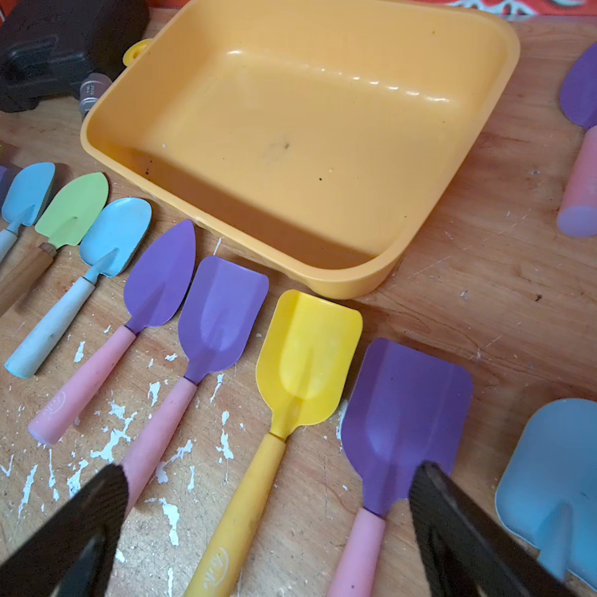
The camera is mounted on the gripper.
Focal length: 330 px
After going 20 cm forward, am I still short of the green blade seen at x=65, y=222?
Yes.
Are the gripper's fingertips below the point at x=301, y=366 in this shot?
Yes.
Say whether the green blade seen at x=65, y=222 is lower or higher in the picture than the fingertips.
Higher.
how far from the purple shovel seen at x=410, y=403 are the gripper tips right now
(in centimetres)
16.4 cm.
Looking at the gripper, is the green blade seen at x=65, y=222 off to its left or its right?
Left.
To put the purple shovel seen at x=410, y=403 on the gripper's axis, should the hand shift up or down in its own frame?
Down.
